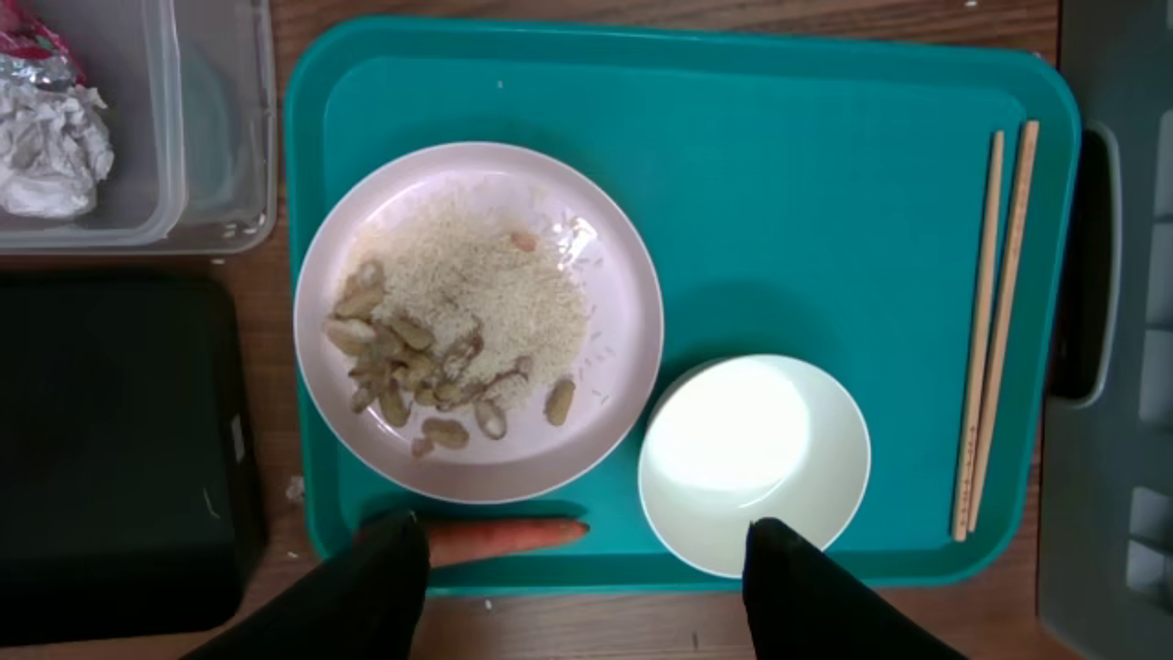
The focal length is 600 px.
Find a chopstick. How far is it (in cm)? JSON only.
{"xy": [983, 303], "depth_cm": 33.7}
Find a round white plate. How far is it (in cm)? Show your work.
Position in the image: (503, 470)
Opposite edges: (295, 323), (662, 323)
Apparent size = 662 − 295 = 367 px
Physical size ≈ 18.5 cm
Distance = focal length × physical size ÷ apparent size = 600 × 18.5 ÷ 367 = 30.2 cm
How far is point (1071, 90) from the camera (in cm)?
30.9
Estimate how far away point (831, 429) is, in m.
0.32
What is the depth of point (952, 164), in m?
0.33
